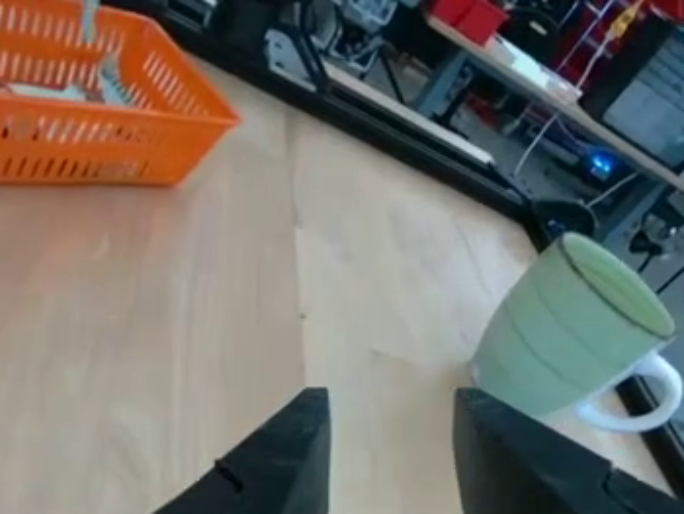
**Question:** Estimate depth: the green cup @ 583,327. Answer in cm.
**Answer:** 34.7 cm

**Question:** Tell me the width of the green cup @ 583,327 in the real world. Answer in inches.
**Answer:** 4.5 in

